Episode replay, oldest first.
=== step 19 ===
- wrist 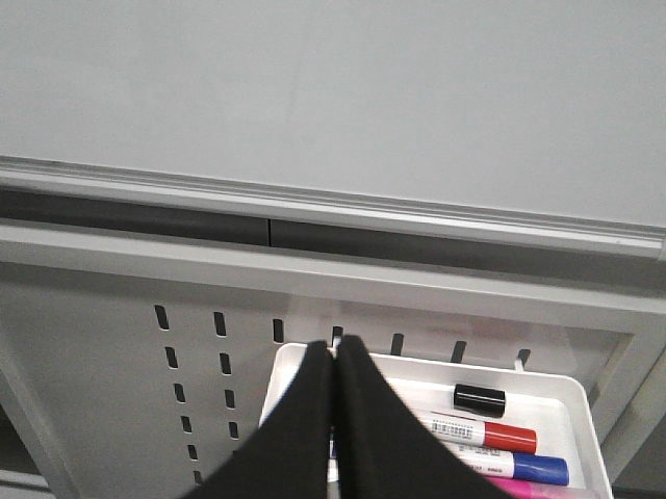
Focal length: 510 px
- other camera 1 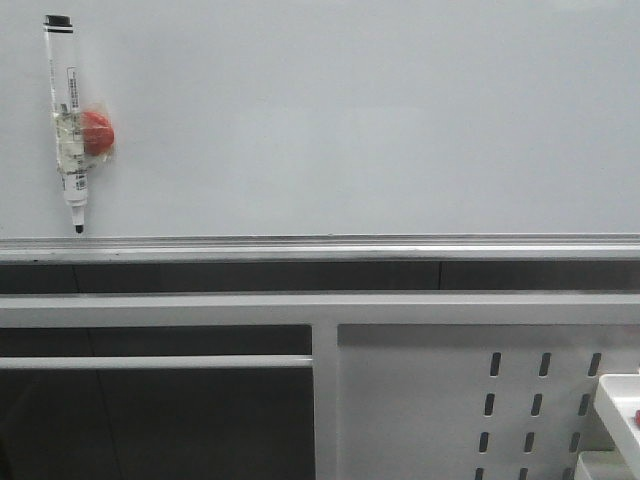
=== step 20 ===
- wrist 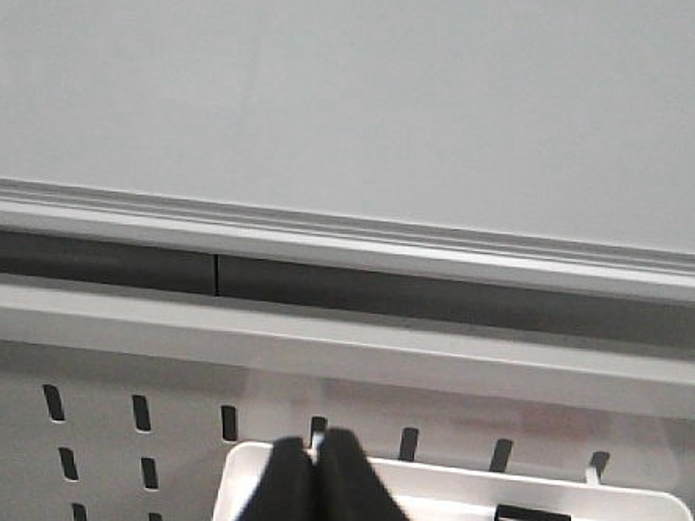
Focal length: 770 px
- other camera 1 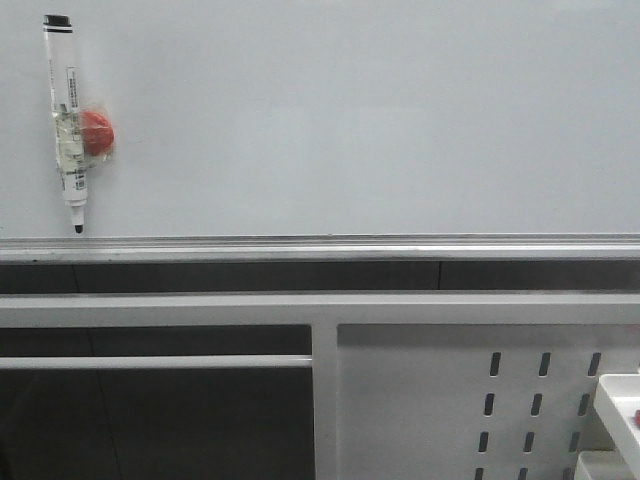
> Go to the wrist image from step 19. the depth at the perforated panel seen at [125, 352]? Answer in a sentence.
From where the picture was taken, the perforated panel seen at [125, 352] is about 15.0 in away.
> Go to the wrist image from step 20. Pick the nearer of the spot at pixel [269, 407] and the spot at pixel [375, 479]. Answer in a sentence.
Between the spot at pixel [269, 407] and the spot at pixel [375, 479], the lens is nearest to the spot at pixel [375, 479].
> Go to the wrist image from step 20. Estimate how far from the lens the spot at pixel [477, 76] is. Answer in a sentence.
The distance between the lens and the spot at pixel [477, 76] is 9.4 in.
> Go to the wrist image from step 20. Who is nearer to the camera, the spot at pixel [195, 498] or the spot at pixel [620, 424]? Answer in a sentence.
When the spot at pixel [195, 498] and the spot at pixel [620, 424] are compared by distance to the camera, the closer is the spot at pixel [620, 424].
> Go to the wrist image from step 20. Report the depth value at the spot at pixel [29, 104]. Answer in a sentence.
Relative to the camera, the spot at pixel [29, 104] sits at a depth of 10.1 in.
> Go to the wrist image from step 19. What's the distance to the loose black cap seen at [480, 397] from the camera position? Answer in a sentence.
In camera coordinates, the loose black cap seen at [480, 397] has a depth of 13.5 in.
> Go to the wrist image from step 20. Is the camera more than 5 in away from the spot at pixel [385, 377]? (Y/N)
Y.
